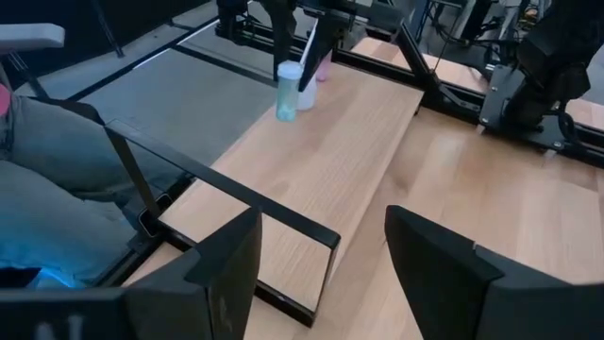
Can you tell how far the spot at pixel (x=433, y=187) is from the camera? No need to be exact.
Answer:
44 cm
How far from the camera would you say the spot at pixel (x=428, y=270) is? No need to be exact.
Answer:
8 cm
The spot at pixel (x=433, y=187) from the spot at pixel (x=246, y=91), distance? No need to be exact.
Answer:
178 cm
distance camera the spot at pixel (x=155, y=222)
No need to be exact.
Answer:
34 cm
Is the spot at pixel (x=48, y=61) nearer the camera than the spot at pixel (x=236, y=251) is?
Answer:
No
Work out which of the spot at pixel (x=246, y=91) and the spot at pixel (x=286, y=197) is closer to the camera.
Answer:
The spot at pixel (x=286, y=197)
Quick check: how far is the spot at pixel (x=155, y=222) from the spot at pixel (x=48, y=61)? No need to be exact.
Answer:
230 cm
